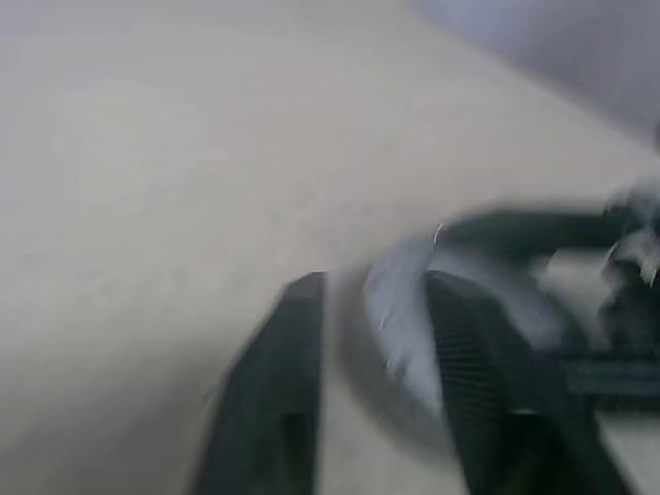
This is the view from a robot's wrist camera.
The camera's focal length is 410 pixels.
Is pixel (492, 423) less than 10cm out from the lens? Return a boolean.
True
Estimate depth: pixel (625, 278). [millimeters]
152
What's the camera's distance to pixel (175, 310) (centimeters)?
15.4
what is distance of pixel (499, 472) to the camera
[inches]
2.5
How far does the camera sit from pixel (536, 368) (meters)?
0.063
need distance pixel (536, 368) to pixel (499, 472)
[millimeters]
17
